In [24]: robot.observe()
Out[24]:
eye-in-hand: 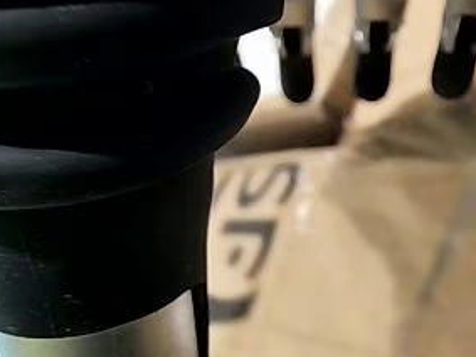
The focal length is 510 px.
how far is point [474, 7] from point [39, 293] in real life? Approximately 5.5 in.
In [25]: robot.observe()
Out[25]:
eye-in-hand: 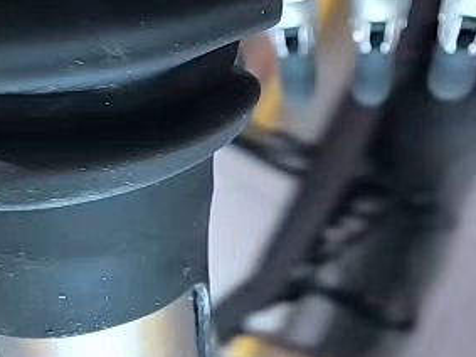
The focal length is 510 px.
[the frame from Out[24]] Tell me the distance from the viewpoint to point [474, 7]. Approximately 5.7 in.
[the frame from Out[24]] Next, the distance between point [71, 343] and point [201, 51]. Approximately 1.6 in.
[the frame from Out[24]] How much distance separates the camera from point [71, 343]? Approximately 2.8 in.
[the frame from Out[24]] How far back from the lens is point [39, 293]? Approximately 2.6 in.
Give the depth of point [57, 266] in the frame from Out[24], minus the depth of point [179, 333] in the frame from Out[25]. -0.8 in.
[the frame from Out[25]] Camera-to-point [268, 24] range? Approximately 2.4 in.
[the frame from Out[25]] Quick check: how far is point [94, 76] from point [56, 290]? Approximately 1.4 in.
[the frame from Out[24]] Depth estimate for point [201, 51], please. Approximately 2.4 in.
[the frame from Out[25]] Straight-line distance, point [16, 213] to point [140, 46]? Approximately 1.1 in.
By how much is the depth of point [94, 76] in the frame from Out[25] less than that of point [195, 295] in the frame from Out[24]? 1.4 in.
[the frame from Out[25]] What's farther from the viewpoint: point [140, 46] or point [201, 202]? Point [201, 202].
